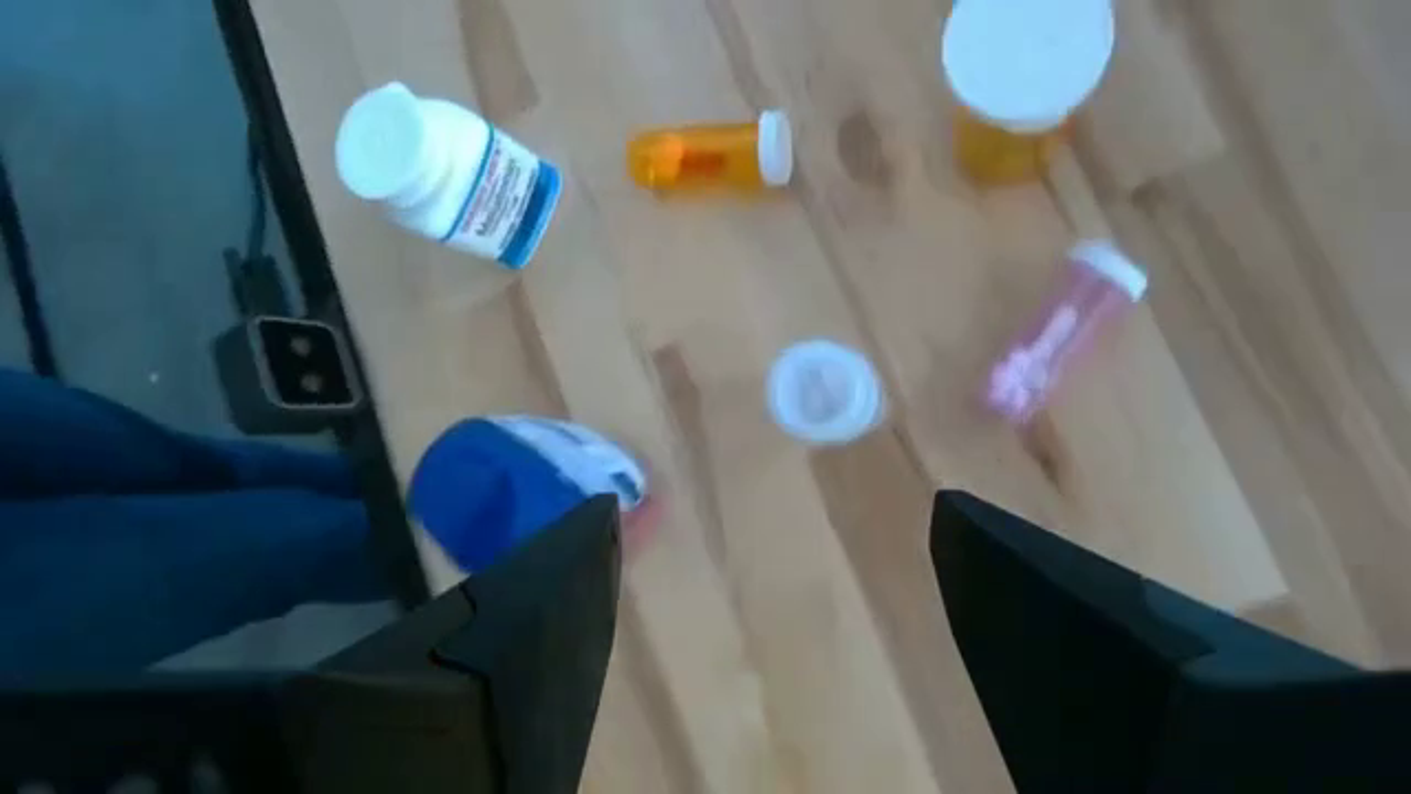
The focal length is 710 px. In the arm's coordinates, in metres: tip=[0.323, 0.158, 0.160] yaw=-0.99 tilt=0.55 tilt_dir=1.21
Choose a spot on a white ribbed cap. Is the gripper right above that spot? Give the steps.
White ribbed cap: at (1026, 47)
Where the gripper would land: (901, 481)
Error right in the image ≈ 0.043 m
Error up in the image ≈ 0.125 m
Image right, in the arm's axes = (cos(yaw), sin(yaw)) = (cos(-0.99), sin(-0.99)) = (0.549, -0.836)
Image up, in the arm's axes = (-sin(yaw), cos(yaw)) = (0.836, 0.549)
Move = error right × image right + error up × image up = 0.043 × (0.549, -0.836) + 0.125 × (0.836, 0.549) = (0.128, 0.033) m
Goal = tip + move = (0.323, 0.158) + (0.128, 0.033) = (0.451, 0.191) m
Length of the move = √(0.128² + 0.033²) = 0.132 m
Lined up (within 0.02 m)? 0.132 ≥ 0.02, so no
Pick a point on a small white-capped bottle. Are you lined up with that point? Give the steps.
Small white-capped bottle: at (825, 395)
Where the gripper would land: (901, 481)
Error right in the image ≈ -0.017 m
Error up in the image ≈ 0.028 m
Image right, in the arm's axes = (cos(yaw), sin(yaw)) = (cos(-0.99), sin(-0.99)) = (0.549, -0.836)
Image up, in the arm's axes = (-sin(yaw), cos(yaw)) = (0.836, 0.549)
Move = error right × image right + error up × image up = -0.017 × (0.549, -0.836) + 0.028 × (0.836, 0.549) = (0.014, 0.030) m
Goal = tip + move = (0.323, 0.158) + (0.014, 0.030) = (0.337, 0.188) m
Length of the move = √(0.014² + 0.030²) = 0.033 m
Lined up (within 0.02 m)? 0.033 ≥ 0.02, so no
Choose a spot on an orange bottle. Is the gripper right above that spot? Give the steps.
Orange bottle: at (702, 155)
Where the gripper would land: (901, 481)
Error right in the image ≈ -0.074 m
Error up in the image ≈ 0.129 m
Image right, in the arm's axes = (cos(yaw), sin(yaw)) = (cos(-0.99), sin(-0.99)) = (0.549, -0.836)
Image up, in the arm's axes = (-sin(yaw), cos(yaw)) = (0.836, 0.549)
Move = error right × image right + error up × image up = -0.074 × (0.549, -0.836) + 0.129 × (0.836, 0.549) = (0.067, 0.133) m
Goal = tip + move = (0.323, 0.158) + (0.067, 0.133) = (0.390, 0.291) m
Length of the move = √(0.067² + 0.133²) = 0.149 m
Lined up (within 0.02 m)? 0.149 ≥ 0.02, so no
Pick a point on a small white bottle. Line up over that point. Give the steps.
Small white bottle: at (464, 186)
Where the gripper would land: (901, 481)
Error right in the image ≈ -0.146 m
Error up in the image ≈ 0.107 m
Image right, in the arm's axes = (cos(yaw), sin(yaw)) = (cos(-0.99), sin(-0.99)) = (0.549, -0.836)
Image up, in the arm's axes = (-sin(yaw), cos(yaw)) = (0.836, 0.549)
Move = error right × image right + error up × image up = -0.146 × (0.549, -0.836) + 0.107 × (0.836, 0.549) = (0.009, 0.181) m
Goal = tip + move = (0.323, 0.158) + (0.009, 0.181) = (0.332, 0.339) m
Length of the move = √(0.009² + 0.181²) = 0.181 m
Already lined up (within 0.02 m)? 0.181 ≥ 0.02, so no
